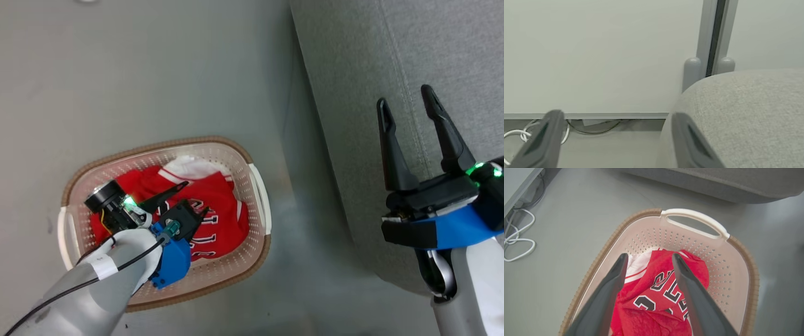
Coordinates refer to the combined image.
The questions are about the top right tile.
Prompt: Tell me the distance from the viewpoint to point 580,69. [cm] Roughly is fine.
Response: 68 centimetres, roughly.

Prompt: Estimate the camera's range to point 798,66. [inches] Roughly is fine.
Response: Its depth is about 28 inches.

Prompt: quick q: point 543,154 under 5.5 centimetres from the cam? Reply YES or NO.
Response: NO

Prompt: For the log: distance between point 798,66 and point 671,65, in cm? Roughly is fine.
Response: Approximately 31 centimetres.

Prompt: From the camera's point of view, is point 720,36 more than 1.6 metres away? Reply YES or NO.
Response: NO

